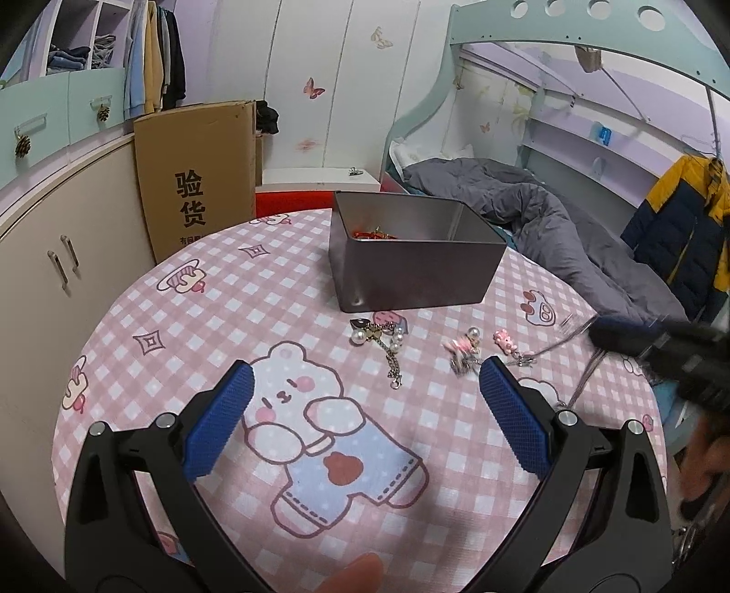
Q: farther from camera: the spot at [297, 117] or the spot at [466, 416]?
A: The spot at [297, 117].
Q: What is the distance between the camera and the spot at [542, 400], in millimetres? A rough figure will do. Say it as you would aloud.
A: Seventy-five millimetres.
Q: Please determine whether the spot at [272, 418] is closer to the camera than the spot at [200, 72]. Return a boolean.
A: True
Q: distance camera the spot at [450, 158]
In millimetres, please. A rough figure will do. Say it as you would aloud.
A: One thousand seven hundred seventy-three millimetres.
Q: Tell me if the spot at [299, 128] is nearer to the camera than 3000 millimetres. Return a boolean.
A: True
